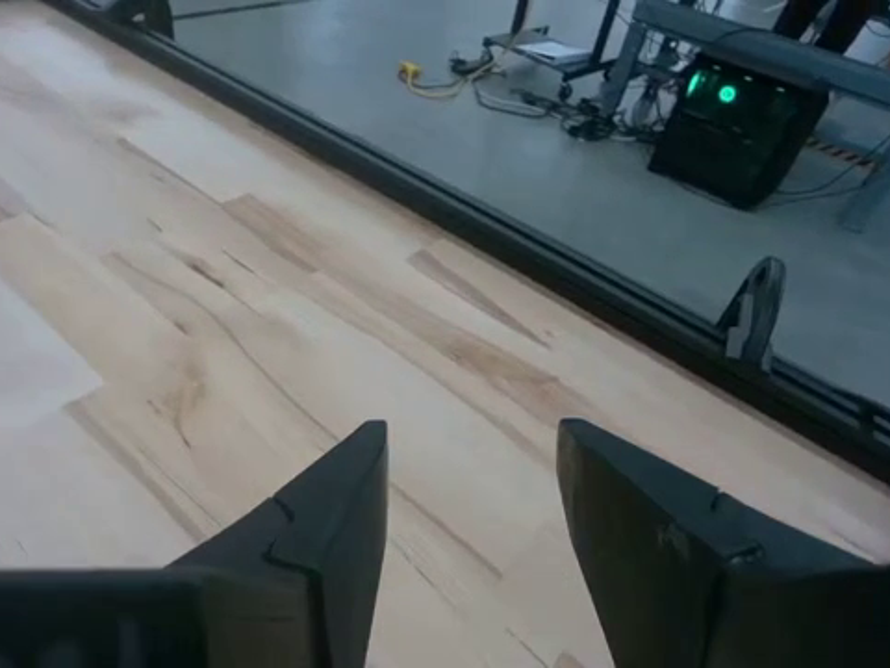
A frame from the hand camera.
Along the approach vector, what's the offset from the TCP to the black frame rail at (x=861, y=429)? Approx. 170 mm
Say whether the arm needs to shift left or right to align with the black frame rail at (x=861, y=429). Right
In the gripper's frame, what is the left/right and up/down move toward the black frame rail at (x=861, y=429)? 214 mm to the right, 94 mm down
